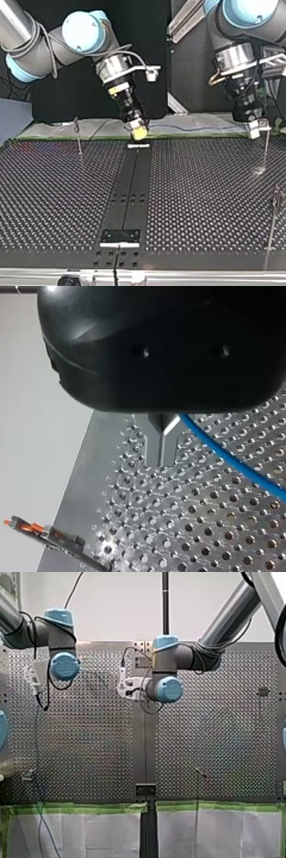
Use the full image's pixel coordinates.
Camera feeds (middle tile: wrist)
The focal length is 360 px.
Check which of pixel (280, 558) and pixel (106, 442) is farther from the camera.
That's pixel (106, 442).
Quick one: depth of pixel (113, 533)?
0.391m from the camera.
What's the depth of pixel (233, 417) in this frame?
Depth: 0.431m.
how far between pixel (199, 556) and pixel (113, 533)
About 0.095m.
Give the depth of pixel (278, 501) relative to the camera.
It's roughly 0.372m from the lens.
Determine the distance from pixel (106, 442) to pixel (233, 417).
Estimated: 0.155m.
